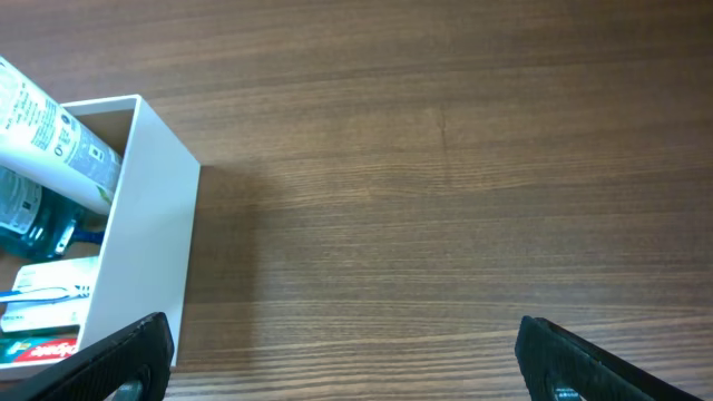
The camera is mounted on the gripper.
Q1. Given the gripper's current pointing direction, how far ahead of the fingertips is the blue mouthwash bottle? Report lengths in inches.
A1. 7.6

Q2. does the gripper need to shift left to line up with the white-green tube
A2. yep

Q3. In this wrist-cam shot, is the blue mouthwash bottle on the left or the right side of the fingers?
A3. left

